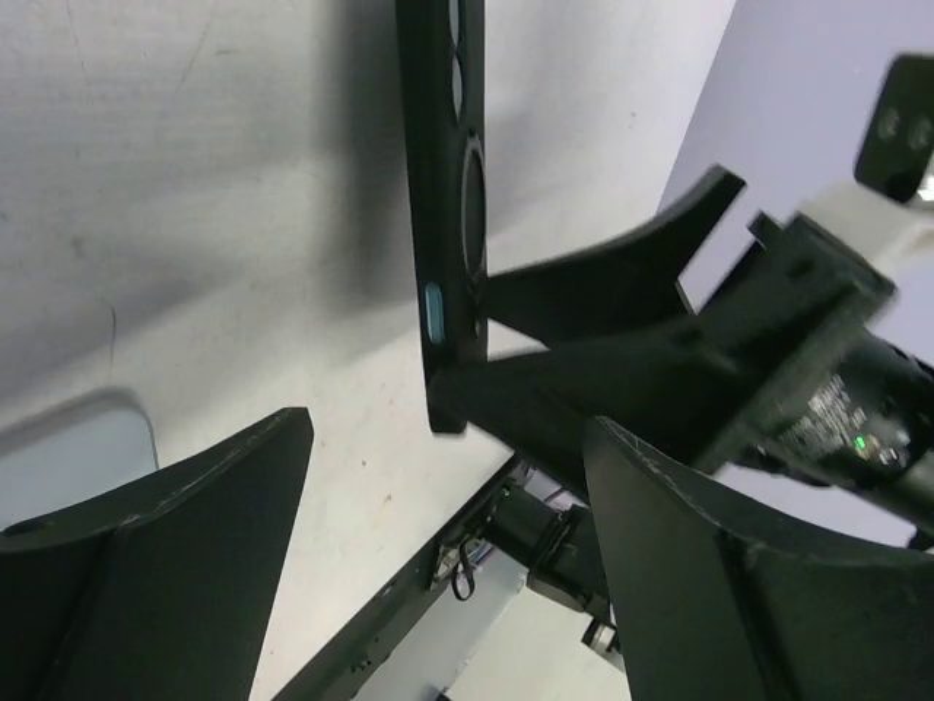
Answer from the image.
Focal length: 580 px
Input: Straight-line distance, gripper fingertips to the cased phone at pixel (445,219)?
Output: ~6.0 centimeters.
